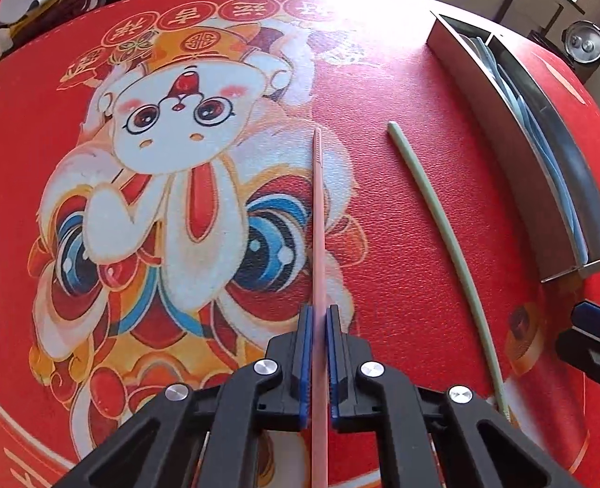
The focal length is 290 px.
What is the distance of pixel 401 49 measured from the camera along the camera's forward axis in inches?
8.82

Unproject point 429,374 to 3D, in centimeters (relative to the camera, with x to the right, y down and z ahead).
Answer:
(6.5, 6.7, 12.5)

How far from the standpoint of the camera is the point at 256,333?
0.421 ft

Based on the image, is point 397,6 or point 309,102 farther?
point 397,6

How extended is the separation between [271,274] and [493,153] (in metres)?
0.192

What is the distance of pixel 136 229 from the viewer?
141 millimetres

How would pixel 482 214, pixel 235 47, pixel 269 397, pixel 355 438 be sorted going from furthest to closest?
pixel 235 47
pixel 482 214
pixel 355 438
pixel 269 397

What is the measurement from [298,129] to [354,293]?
0.347 ft

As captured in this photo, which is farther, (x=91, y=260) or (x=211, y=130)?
(x=211, y=130)

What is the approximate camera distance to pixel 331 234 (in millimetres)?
148

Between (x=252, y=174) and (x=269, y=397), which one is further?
(x=252, y=174)

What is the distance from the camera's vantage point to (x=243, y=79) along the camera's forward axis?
0.615 ft

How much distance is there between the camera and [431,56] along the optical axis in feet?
0.741

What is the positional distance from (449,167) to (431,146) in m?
0.020

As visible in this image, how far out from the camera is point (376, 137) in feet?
0.574

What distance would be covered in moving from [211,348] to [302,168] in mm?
108

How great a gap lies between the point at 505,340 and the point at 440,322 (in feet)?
0.164

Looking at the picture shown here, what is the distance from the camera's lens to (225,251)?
141 mm

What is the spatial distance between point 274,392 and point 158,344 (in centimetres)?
7.6

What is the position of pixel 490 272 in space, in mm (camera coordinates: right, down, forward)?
(116, 18, 147)

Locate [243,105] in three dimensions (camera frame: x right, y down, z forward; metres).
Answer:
(-0.039, -0.093, 0.177)

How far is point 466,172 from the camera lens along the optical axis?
6.78 inches

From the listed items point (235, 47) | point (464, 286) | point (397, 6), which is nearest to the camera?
point (464, 286)
